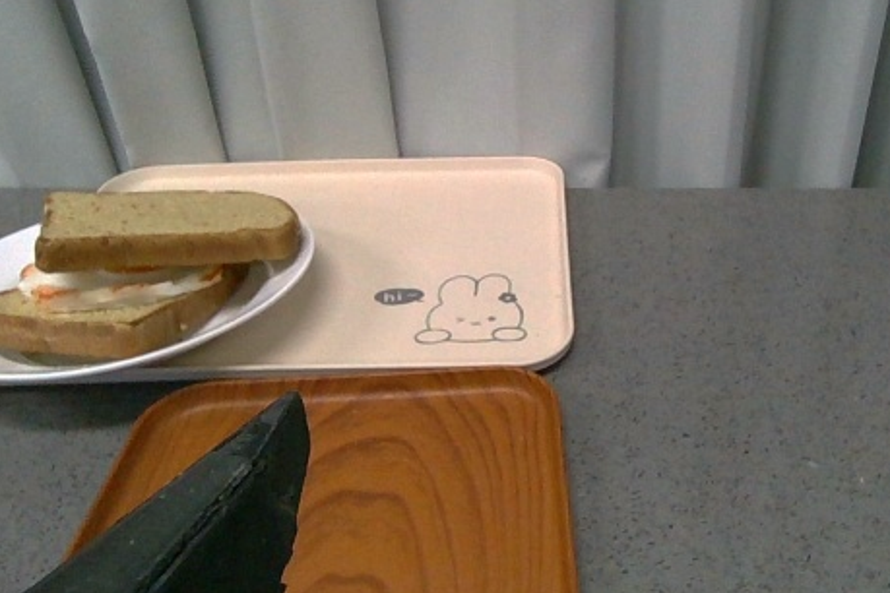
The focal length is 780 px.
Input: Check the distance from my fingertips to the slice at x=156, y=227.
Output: roughly 17.1 in
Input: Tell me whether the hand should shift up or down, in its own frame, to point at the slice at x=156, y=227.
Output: down
